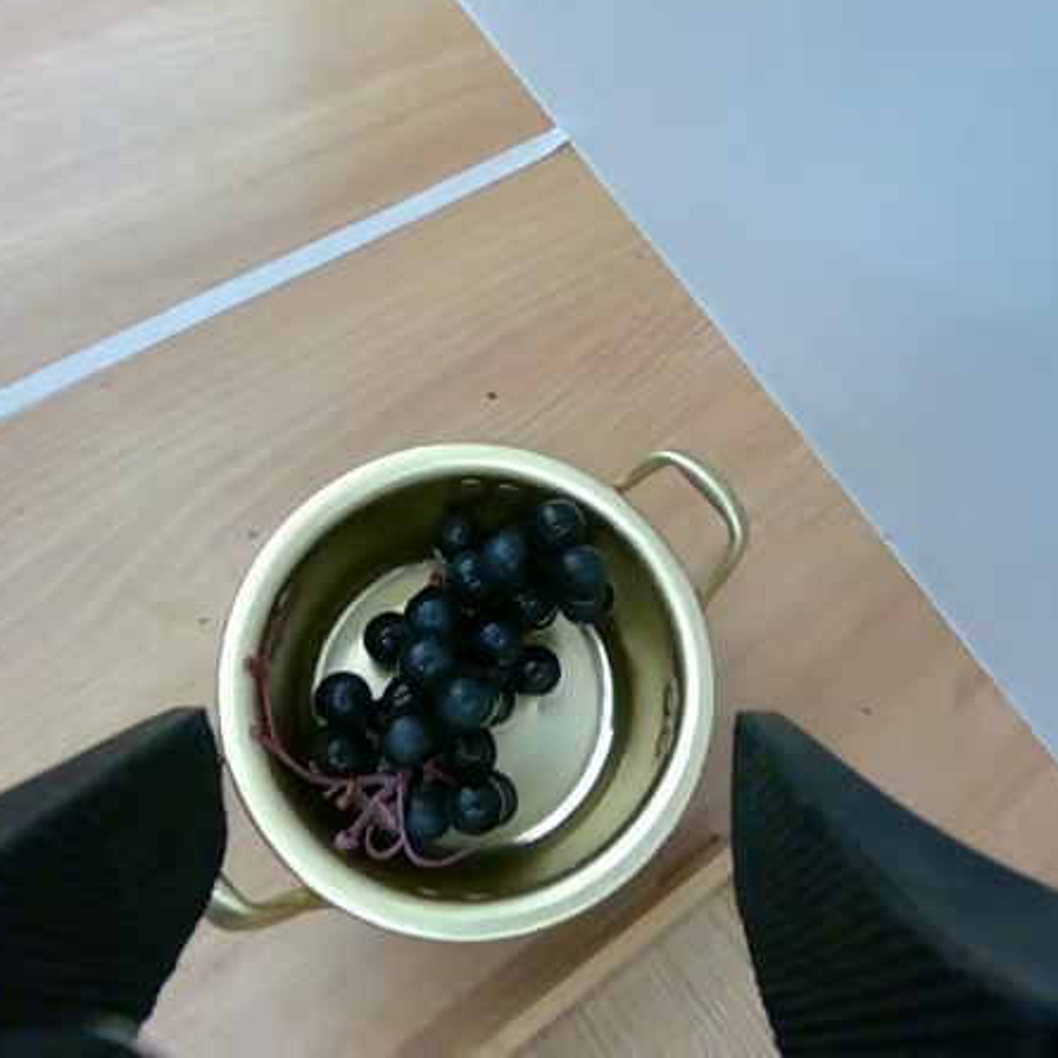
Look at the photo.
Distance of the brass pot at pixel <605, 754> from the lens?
That's 36.2 cm.

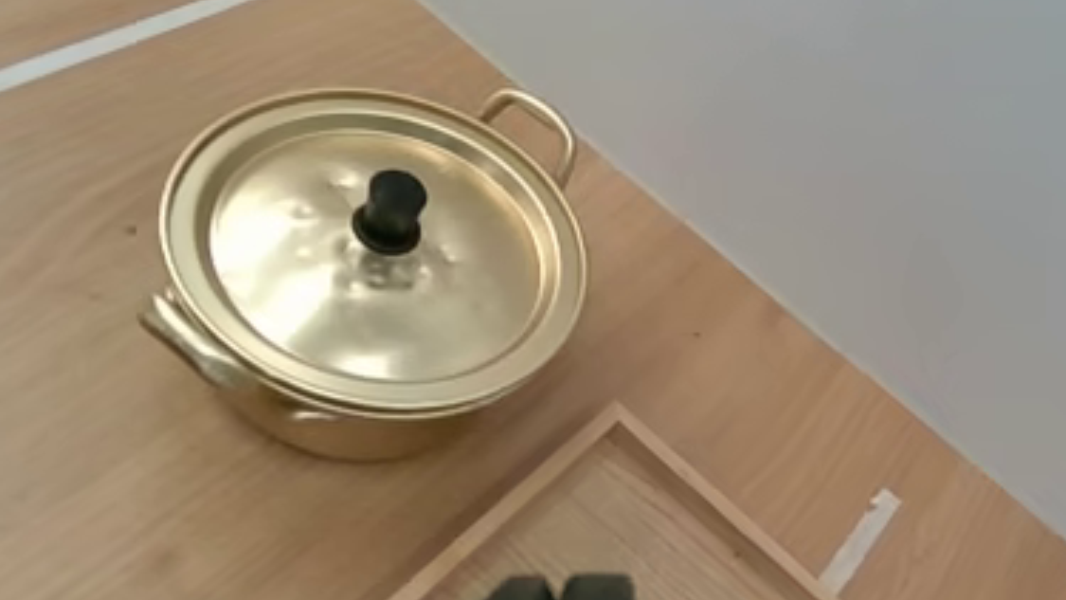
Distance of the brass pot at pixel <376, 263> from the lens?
That's 43.8 cm.

